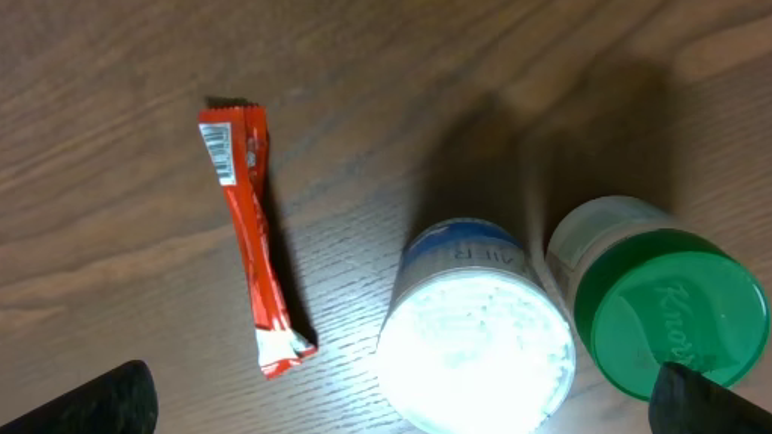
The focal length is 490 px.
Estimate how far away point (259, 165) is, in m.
0.26
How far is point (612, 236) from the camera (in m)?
0.20
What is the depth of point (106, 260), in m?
0.29
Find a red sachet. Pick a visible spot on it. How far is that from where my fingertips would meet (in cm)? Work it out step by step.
Where the fingertips would meet: pixel (396, 407), depth: about 9.5 cm
Red sachet: pixel (231, 124), depth: about 24.8 cm
Ahead = object depth - fingertip depth = 24.8 - 9.5 = 15.3 cm
Right of the fingertips: about -8.4 cm
Down from the fingertips: about -8.7 cm
Distance = sqrt(ahead^2 + right^2 + down^2) = sqrt(15.3^2 + (-8.4)^2 + (-8.7)^2) = 19.5 cm
